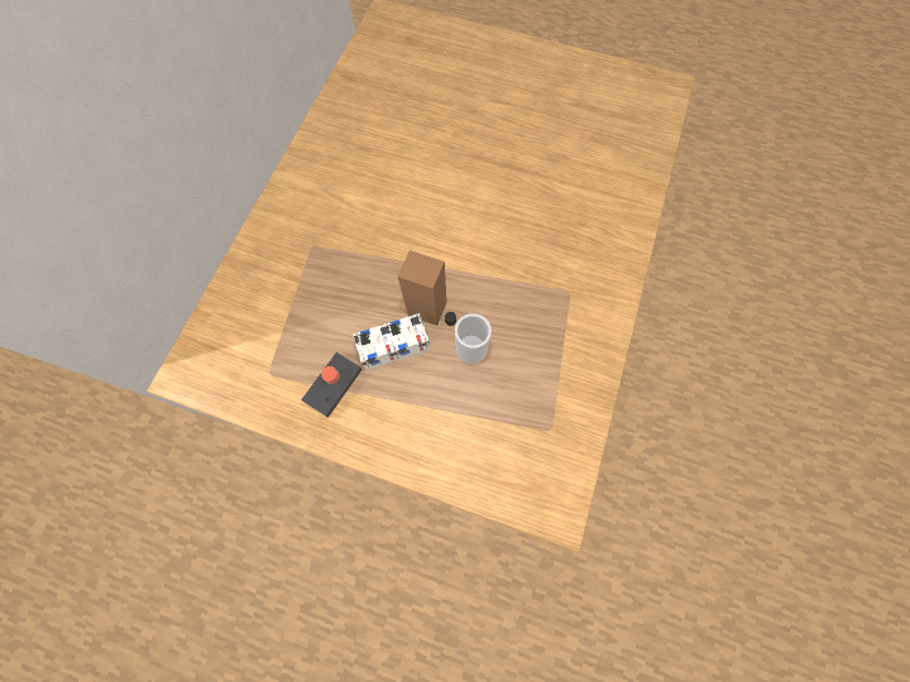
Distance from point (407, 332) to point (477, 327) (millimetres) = 132
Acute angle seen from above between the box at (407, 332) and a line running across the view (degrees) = 19
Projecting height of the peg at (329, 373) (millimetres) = 21
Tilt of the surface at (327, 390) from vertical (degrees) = 88
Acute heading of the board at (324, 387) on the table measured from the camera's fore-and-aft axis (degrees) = 33
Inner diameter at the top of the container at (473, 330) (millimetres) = 55
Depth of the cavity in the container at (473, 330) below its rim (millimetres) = 100
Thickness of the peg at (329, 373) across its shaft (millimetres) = 29
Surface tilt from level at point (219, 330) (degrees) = 0
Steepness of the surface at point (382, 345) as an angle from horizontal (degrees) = 0
